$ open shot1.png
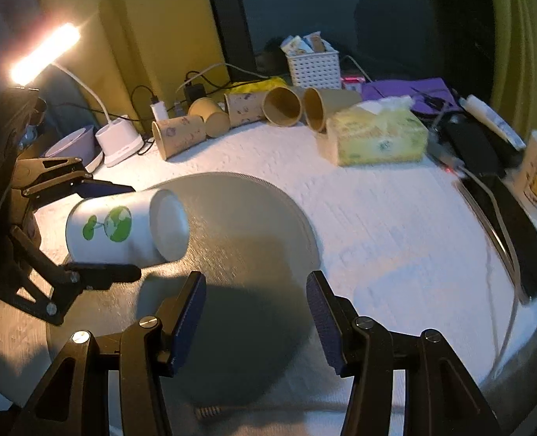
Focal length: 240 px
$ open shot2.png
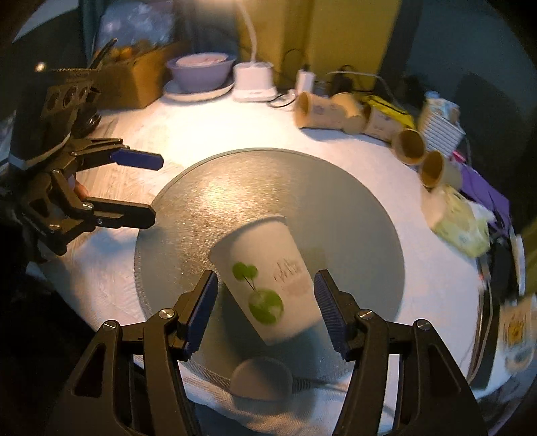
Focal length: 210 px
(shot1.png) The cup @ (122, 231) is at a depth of 12.8 cm.
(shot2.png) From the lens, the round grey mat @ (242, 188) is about 25.6 cm away.
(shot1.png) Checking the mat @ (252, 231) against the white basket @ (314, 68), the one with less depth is the mat.
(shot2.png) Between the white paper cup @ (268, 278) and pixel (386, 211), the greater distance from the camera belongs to pixel (386, 211).
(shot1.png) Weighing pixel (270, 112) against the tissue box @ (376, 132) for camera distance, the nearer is the tissue box @ (376, 132).
